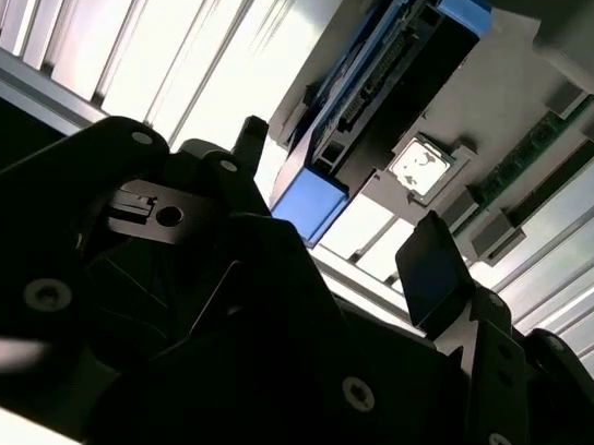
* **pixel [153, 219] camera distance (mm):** 103
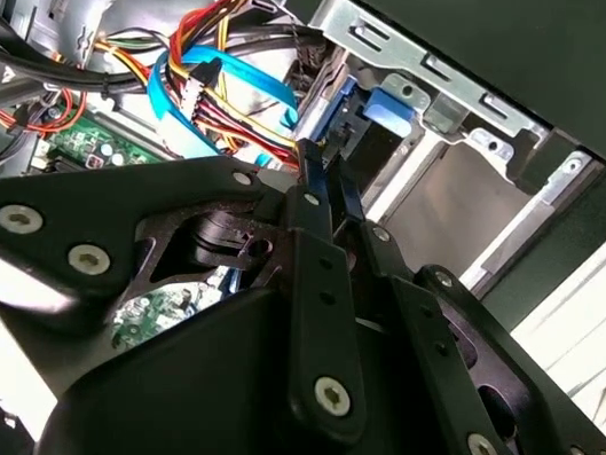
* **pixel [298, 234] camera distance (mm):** 98
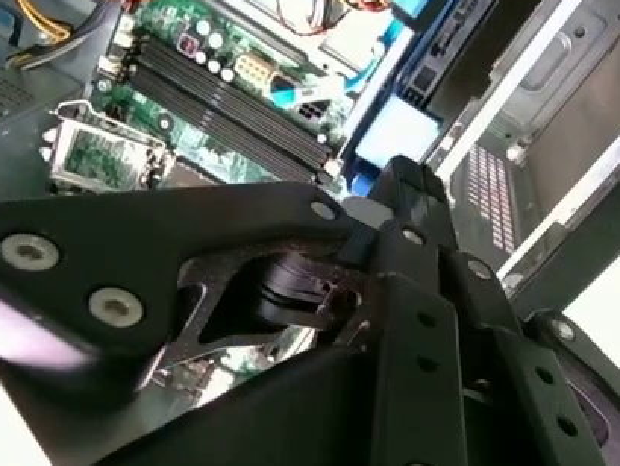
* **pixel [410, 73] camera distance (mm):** 208
